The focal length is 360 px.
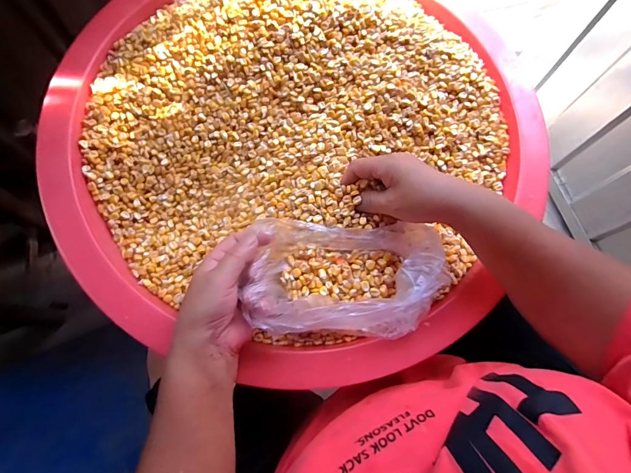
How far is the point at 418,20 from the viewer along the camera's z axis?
47.1 cm

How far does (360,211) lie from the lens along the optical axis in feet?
1.305

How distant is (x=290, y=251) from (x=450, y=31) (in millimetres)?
386

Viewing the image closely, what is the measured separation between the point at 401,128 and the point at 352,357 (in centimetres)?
27.9

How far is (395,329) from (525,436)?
141 millimetres

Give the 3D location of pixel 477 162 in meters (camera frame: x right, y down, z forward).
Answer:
(0.210, -0.097, 0.466)

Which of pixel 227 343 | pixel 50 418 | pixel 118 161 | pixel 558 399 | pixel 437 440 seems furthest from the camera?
pixel 50 418

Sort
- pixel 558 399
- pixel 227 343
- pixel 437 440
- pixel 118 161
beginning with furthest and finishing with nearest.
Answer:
pixel 118 161
pixel 227 343
pixel 437 440
pixel 558 399

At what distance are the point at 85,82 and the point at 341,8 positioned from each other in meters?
0.332

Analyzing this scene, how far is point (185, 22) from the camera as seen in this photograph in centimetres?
43.5

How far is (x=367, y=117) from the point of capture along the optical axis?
1.438ft

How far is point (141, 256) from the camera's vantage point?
41.2cm

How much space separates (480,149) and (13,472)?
0.908 metres

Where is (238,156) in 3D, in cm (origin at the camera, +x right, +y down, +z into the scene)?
(-9.6, -10.2, 44.4)

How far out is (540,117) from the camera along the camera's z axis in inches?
17.82

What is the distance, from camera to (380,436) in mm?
306

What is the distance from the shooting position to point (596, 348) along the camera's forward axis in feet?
1.023

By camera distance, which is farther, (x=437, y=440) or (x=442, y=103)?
(x=442, y=103)

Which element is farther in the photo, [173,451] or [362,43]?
[362,43]

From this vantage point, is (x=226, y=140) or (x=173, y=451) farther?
(x=226, y=140)

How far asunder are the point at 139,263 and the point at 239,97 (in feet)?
0.760

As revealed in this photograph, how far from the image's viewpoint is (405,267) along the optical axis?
36.4 cm

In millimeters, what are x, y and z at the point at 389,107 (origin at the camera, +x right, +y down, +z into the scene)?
(92, -163, 444)
